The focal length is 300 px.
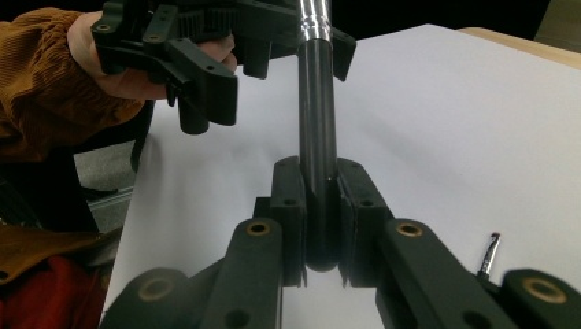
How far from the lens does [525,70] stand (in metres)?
0.352

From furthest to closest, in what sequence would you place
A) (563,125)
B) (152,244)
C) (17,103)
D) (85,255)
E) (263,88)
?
(263,88) → (85,255) → (563,125) → (17,103) → (152,244)

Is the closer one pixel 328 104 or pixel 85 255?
pixel 328 104

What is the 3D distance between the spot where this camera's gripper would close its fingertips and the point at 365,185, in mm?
34

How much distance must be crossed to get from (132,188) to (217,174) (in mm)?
1266

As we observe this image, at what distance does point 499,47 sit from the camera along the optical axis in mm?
417

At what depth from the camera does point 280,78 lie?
44.1 centimetres

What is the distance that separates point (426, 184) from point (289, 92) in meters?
0.227

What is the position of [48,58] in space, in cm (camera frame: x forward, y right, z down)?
(23.7, -19.3, -8.5)

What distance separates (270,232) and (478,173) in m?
0.227

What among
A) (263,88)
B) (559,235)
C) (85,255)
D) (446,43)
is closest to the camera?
(559,235)

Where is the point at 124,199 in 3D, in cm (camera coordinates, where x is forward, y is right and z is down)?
(130.5, -73.0, 15.4)

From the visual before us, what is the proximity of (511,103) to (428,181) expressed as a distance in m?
0.157

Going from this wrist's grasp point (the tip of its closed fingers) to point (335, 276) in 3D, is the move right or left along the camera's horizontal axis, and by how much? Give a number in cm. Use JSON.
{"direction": "right", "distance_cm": 1.9}

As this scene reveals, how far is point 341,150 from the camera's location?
0.923 ft

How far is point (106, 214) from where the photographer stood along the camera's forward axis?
1.236m

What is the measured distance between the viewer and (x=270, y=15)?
7.15 inches

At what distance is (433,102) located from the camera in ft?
1.076

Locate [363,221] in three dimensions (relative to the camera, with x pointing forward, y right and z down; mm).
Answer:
(70, 18, 13)

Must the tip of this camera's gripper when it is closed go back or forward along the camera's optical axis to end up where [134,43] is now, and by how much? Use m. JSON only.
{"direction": "forward", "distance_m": 0.023}

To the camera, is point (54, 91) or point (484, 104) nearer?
point (54, 91)

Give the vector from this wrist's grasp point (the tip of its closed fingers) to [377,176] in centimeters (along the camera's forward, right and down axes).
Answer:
(13.4, 6.4, 0.1)

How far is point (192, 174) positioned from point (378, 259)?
0.242 m

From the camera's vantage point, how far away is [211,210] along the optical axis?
243 mm

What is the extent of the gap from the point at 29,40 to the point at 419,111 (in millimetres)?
360

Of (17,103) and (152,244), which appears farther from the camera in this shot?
(17,103)

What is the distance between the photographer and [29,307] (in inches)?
9.97
